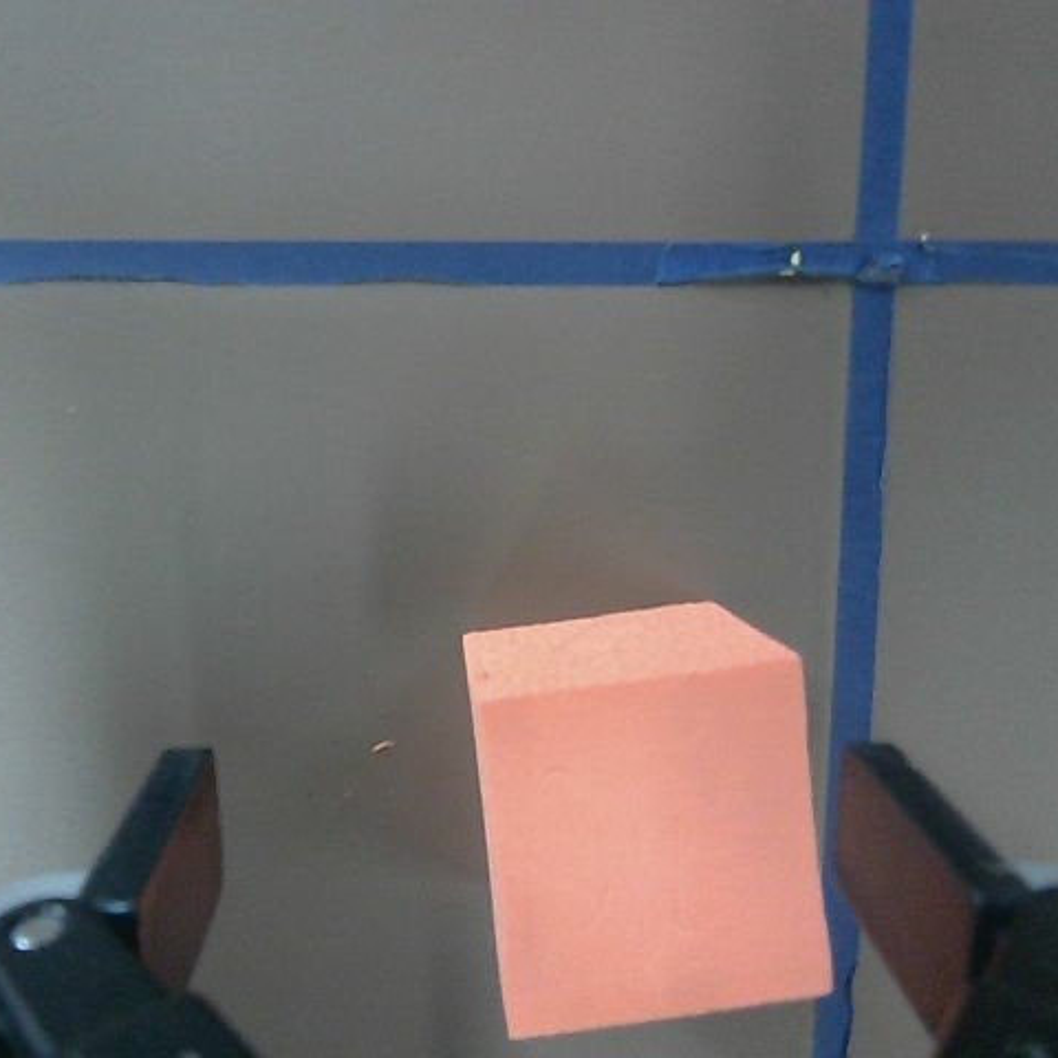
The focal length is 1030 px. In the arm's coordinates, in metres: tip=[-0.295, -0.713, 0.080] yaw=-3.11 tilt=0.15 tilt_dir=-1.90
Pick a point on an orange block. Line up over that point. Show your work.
Orange block: at (640, 737)
Spot straight below the gripper: (511, 735)
Offset right in the picture ≈ 0.023 m
Offset up in the picture ≈ -0.001 m
Picture right, in the arm's axes = (cos(yaw), sin(yaw)) = (cos(-3.11), sin(-3.11)) = (-1.000, -0.032)
Picture up, in the arm's axes = (-sin(yaw), cos(yaw)) = (0.032, -1.000)
Move = offset right × picture right + offset up × picture up = 0.023 × (-1.000, -0.032) + (-0.001) × (0.032, -1.000) = (-0.023, 0.000) m
Goal = tip + move = (-0.295, -0.713) + (-0.023, 0.000) = (-0.318, -0.713) m
Distance to move = √((-0.023)² + 0.000²) = 0.023 m
Lined up before the move (within 0.02 m)? 0.023 ≥ 0.02, so no
